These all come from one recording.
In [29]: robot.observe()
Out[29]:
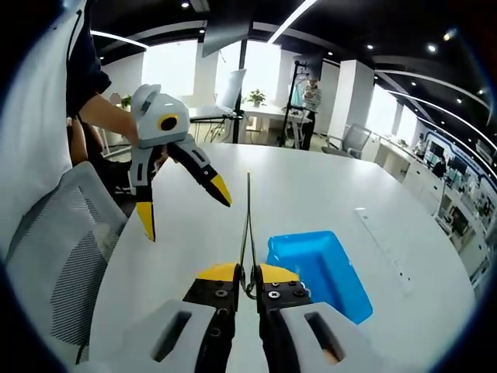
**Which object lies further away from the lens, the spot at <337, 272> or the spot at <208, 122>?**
spot at <208, 122>

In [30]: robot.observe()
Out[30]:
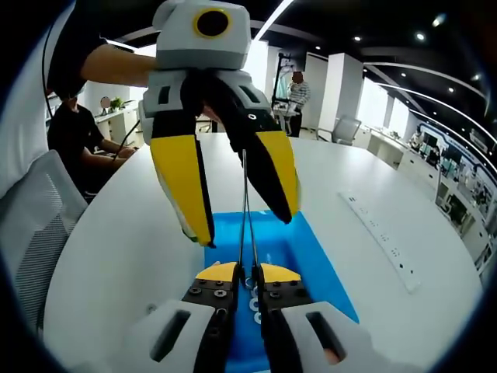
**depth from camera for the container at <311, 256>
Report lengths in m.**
0.17

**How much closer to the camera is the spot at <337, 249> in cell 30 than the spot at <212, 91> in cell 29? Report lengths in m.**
3.34

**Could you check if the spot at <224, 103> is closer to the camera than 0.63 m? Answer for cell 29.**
No

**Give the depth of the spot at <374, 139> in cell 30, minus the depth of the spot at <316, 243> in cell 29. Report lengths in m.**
1.89

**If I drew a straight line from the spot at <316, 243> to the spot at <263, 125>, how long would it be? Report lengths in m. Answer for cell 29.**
3.13

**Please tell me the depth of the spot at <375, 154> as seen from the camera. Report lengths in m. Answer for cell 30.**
2.27

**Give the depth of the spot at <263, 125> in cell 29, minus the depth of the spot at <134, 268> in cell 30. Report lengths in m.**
2.92

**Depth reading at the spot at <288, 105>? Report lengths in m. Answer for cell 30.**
1.99

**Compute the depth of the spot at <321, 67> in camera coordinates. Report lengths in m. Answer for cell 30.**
3.21

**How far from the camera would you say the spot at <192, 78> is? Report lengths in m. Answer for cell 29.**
3.30

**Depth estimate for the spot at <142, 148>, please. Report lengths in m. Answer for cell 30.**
0.49

